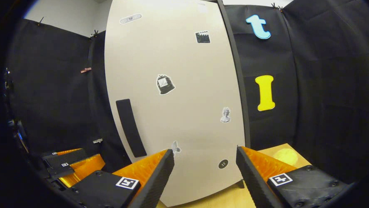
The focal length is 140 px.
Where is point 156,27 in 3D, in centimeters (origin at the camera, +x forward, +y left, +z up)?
(24.1, 6.9, 18.7)

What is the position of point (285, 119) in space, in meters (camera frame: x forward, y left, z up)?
(0.788, -0.754, -0.161)

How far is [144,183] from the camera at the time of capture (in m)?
0.078

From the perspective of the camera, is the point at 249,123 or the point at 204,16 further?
the point at 249,123

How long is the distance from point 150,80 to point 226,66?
7.65 inches

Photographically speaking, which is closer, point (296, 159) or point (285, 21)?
point (296, 159)

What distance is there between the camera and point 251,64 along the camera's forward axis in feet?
2.510

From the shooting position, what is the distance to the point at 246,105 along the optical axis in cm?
34.7

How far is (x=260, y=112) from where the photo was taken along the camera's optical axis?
2.692 feet

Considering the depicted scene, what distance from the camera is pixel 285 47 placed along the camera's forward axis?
0.680 m

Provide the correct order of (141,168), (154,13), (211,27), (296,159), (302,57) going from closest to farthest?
(141,168) → (154,13) → (211,27) → (296,159) → (302,57)

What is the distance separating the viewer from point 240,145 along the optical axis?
0.361 meters

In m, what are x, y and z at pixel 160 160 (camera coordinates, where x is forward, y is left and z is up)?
(0.122, 0.025, -0.064)

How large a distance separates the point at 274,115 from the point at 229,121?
0.714 m

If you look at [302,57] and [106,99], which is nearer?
[302,57]

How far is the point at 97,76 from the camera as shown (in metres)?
0.887

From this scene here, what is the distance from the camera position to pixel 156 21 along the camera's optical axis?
23.9 cm

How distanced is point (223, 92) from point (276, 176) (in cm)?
27.7

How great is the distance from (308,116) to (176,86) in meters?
0.963

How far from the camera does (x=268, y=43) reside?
70.5 cm

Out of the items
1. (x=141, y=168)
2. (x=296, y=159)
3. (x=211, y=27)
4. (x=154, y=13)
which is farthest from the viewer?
(x=296, y=159)

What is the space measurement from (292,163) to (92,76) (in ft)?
4.769

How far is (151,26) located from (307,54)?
95.2 centimetres
